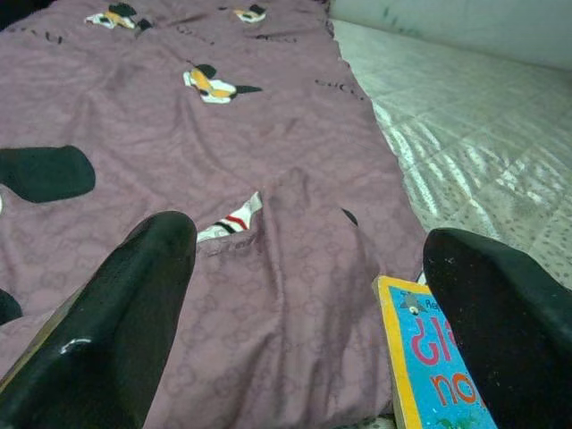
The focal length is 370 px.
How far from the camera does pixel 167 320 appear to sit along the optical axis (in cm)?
8.2

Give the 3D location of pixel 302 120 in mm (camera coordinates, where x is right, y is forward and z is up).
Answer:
(24, 548, 140)

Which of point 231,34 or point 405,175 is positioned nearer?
point 405,175

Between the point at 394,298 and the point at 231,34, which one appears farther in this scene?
the point at 231,34

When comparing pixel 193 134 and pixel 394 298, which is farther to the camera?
pixel 193 134

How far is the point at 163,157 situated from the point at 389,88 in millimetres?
596

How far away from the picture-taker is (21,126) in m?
0.406

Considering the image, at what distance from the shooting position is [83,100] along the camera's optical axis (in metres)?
0.466

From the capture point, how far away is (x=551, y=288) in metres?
0.065

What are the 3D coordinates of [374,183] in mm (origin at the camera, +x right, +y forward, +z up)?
(104, 433, 35)

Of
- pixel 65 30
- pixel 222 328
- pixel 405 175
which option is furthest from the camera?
pixel 65 30

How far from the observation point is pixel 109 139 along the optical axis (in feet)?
1.364

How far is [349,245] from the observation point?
0.294 m

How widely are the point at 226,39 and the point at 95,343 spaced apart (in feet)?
2.676

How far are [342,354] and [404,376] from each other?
53 mm

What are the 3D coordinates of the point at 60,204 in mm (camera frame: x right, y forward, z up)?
(-201, 323, 8)

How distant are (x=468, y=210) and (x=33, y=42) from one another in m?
0.704

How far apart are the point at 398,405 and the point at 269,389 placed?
102 millimetres

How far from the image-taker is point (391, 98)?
0.771m

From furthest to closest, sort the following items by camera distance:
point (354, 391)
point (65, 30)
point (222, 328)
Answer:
1. point (65, 30)
2. point (354, 391)
3. point (222, 328)

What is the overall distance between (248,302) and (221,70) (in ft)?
1.703

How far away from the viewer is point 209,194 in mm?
375

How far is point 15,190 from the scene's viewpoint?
32.4 centimetres
